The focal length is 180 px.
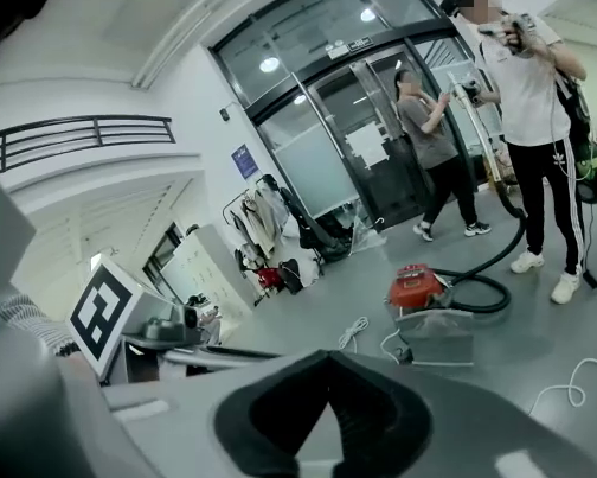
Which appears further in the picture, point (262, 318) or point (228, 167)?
point (228, 167)

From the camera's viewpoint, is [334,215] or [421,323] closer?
[421,323]

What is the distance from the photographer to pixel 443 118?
6.055ft

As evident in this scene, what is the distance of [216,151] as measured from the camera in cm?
269.3

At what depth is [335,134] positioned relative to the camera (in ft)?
7.907

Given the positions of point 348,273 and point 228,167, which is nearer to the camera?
point 348,273

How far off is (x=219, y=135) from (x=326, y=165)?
1.713 m

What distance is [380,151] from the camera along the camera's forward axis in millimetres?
2293

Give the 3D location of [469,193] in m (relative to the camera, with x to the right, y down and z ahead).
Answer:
(1.512, -0.465, 1.174)

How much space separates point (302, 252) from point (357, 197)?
3.850 feet

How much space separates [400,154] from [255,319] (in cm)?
306.1

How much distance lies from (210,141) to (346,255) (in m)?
2.782

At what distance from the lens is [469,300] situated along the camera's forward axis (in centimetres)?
71.6

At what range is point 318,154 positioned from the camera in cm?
259.4

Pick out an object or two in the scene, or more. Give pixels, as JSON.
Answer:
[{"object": "person", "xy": [541, 115]}]

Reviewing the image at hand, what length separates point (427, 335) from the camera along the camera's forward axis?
1.615 ft

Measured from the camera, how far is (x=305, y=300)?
197.7cm

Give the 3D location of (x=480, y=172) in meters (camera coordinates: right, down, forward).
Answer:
(2.727, -1.149, 1.874)
